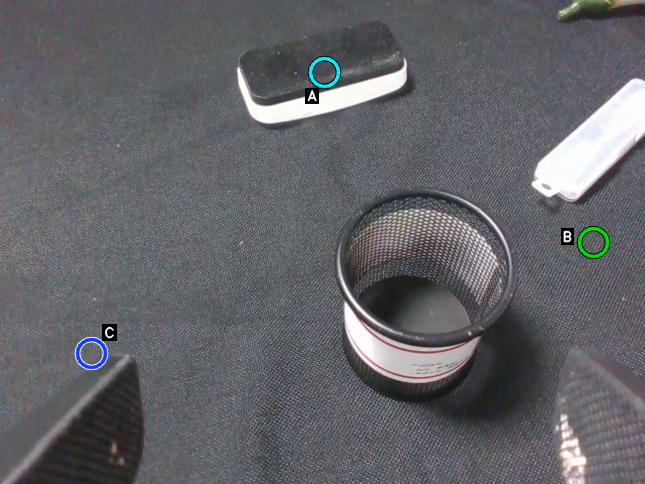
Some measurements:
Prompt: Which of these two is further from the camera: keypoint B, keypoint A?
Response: Farther: keypoint A

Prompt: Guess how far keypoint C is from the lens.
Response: Approximately 37.3 centimeters.

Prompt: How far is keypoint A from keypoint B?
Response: Somewhere around 22.6 centimeters.

